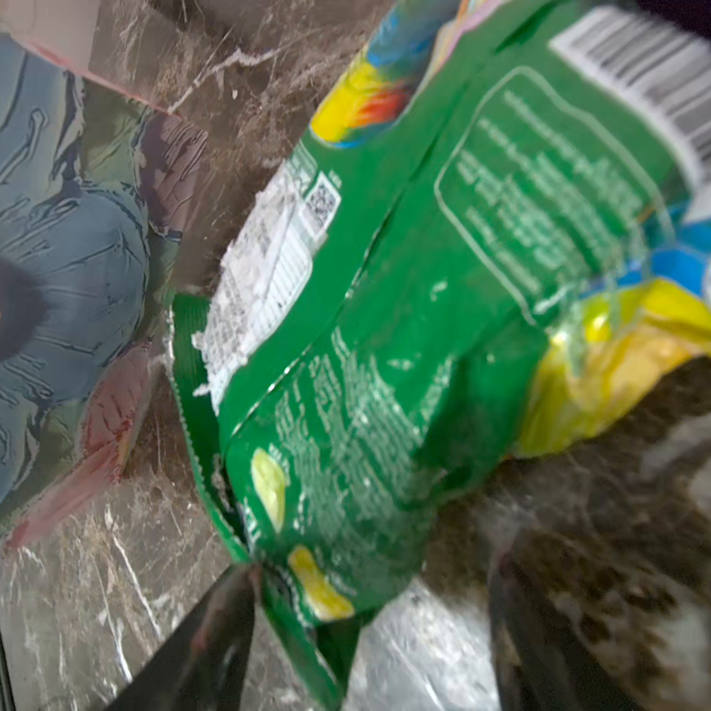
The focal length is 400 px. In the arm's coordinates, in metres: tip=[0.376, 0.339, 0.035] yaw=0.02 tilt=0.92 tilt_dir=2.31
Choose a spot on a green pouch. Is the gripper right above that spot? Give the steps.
Green pouch: at (418, 309)
Going straight down, the gripper lands at: (372, 580)
Gap right in the picture ≈ 0.033 m
Gap up in the picture ≈ 0.050 m
Picture right, in the arm's axes = (cos(yaw), sin(yaw)) = (cos(0.02), sin(0.02)) = (1.000, 0.020)
Picture up, in the arm's axes = (-sin(yaw), cos(yaw)) = (-0.020, 1.000)
Move = gap right × picture right + gap up × picture up = 0.033 × (1.000, 0.020) + 0.050 × (-0.020, 1.000) = (0.032, 0.051) m
New position = tip + move = (0.376, 0.339) + (0.032, 0.051) = (0.408, 0.390) m
Length of the move = √(0.032² + 0.051²) = 0.060 m
Lined up (within 0.02 m)? 0.060 ≥ 0.02, so no
